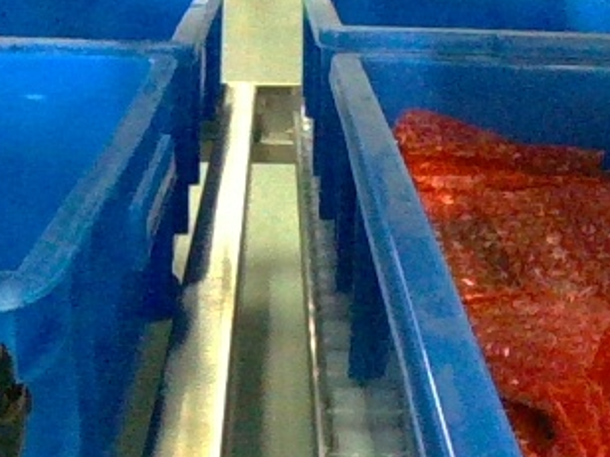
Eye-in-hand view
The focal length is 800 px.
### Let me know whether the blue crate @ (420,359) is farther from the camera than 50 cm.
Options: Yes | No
No

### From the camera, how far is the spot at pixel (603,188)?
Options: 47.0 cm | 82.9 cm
47.0 cm

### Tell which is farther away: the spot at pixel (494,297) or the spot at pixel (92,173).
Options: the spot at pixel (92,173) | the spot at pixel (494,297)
the spot at pixel (494,297)

